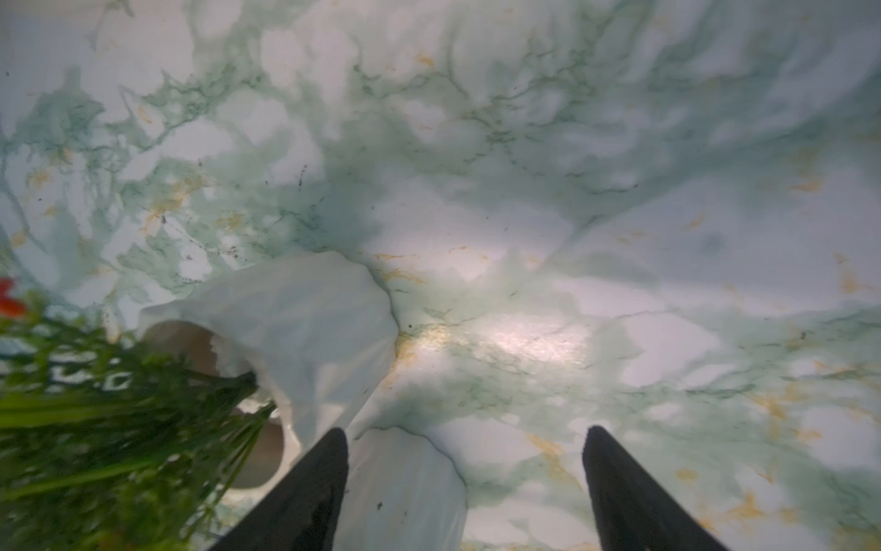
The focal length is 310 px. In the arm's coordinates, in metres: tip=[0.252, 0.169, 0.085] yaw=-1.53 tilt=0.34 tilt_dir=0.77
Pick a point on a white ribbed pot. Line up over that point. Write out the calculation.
White ribbed pot: pixel (295, 318)
Spot straight below the gripper: (490, 338)
Error right in the image ~ -0.075 m
Error up in the image ~ 0.025 m
Image right, in the arm's axes = (cos(yaw), sin(yaw)) = (cos(-1.53), sin(-1.53)) = (0.041, -0.999)
Image up, in the arm's axes = (-sin(yaw), cos(yaw)) = (0.999, 0.041)
Move = error right * image right + error up * image up = -0.075 * (0.041, -0.999) + 0.025 * (0.999, 0.041) = (0.022, 0.076) m
Goal = tip + move = (0.252, 0.169) + (0.022, 0.076) = (0.274, 0.245) m
Length of the move = sqrt(0.022**2 + 0.076**2) = 0.079 m
Lined up already (within 0.02 m)? 0.079 >= 0.02, so no
